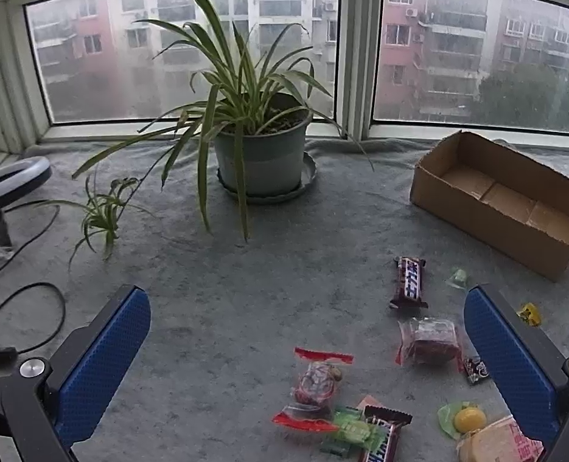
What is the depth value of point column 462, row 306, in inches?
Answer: 15.2
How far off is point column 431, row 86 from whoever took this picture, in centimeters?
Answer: 61.1
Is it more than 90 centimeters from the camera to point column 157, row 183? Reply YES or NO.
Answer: NO
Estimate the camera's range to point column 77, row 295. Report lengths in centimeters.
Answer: 40.7
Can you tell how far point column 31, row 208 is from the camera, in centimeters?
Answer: 52.8
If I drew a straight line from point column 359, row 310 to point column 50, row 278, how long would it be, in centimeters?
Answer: 39.1
